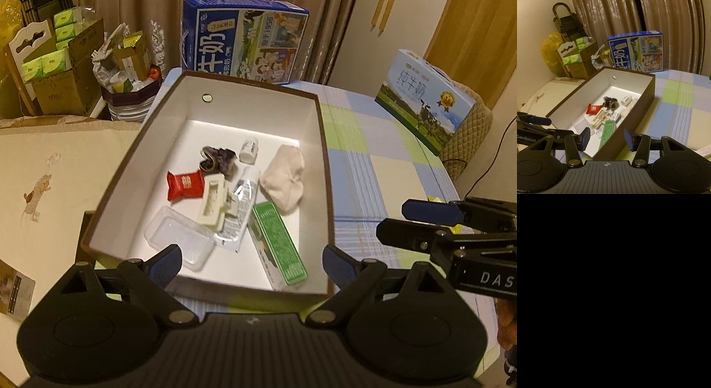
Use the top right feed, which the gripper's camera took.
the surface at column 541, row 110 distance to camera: 103.8 cm
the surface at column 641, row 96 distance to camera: 30.8 cm
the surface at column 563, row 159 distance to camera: 30.9 cm
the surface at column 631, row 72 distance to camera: 44.1 cm
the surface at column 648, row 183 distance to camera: 3.9 cm
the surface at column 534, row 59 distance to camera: 123.3 cm
